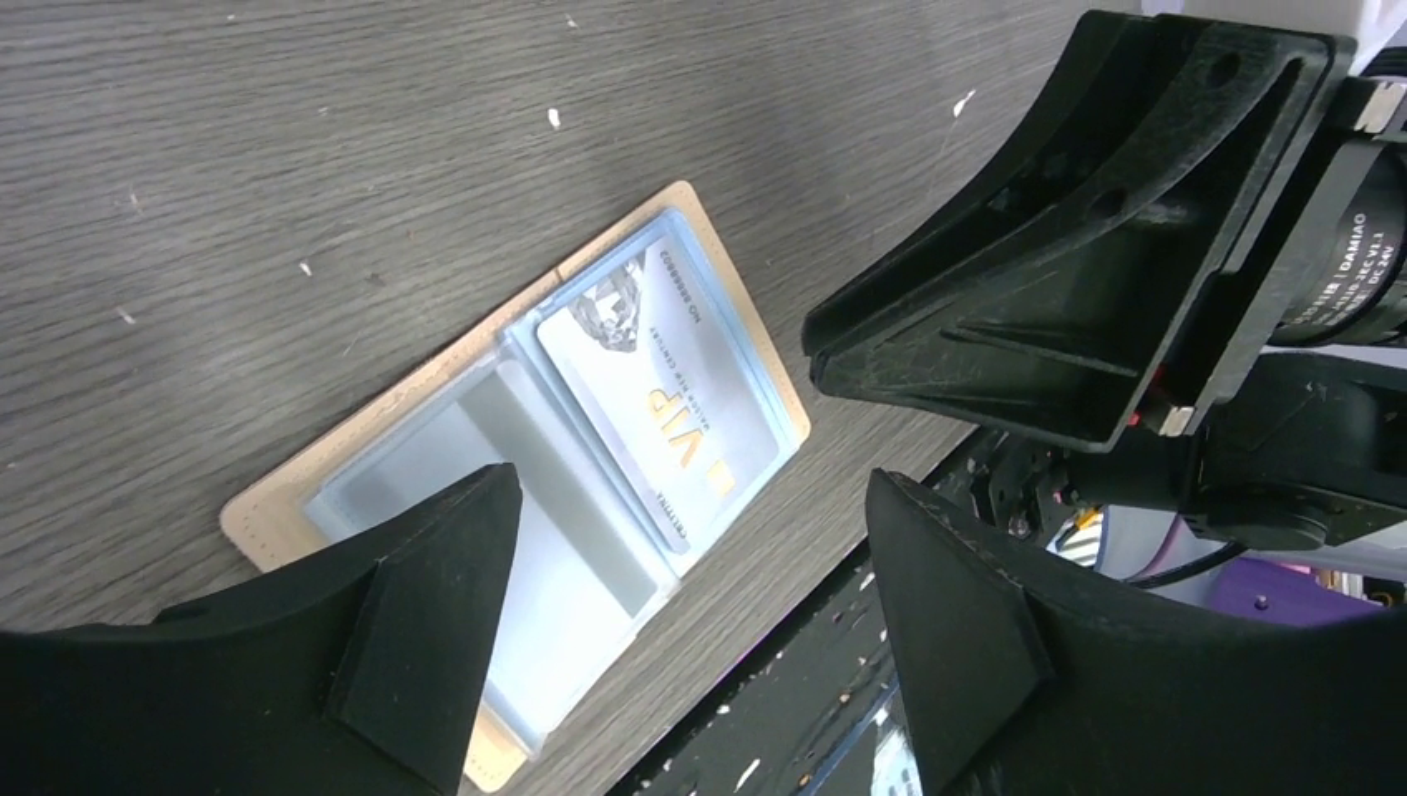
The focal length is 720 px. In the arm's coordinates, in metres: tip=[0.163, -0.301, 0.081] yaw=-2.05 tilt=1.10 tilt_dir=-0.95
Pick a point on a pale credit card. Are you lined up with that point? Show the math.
Pale credit card: pixel (637, 340)
Spot straight below the gripper: (541, 474)
Error right in the image ≈ 0.029 m
Error up in the image ≈ 0.039 m
Image right, in the arm's axes = (cos(yaw), sin(yaw)) = (cos(-2.05), sin(-2.05)) = (-0.461, -0.887)
Image up, in the arm's axes = (-sin(yaw), cos(yaw)) = (0.887, -0.461)
Move = error right * image right + error up * image up = 0.029 * (-0.461, -0.887) + 0.039 * (0.887, -0.461) = (0.021, -0.044) m
Goal = tip + move = (0.163, -0.301) + (0.021, -0.044) = (0.184, -0.345) m
Length of the move = sqrt(0.021^2 + (-0.044)^2) = 0.049 m
Lined up (within 0.02 m)? 0.049 >= 0.02, so no
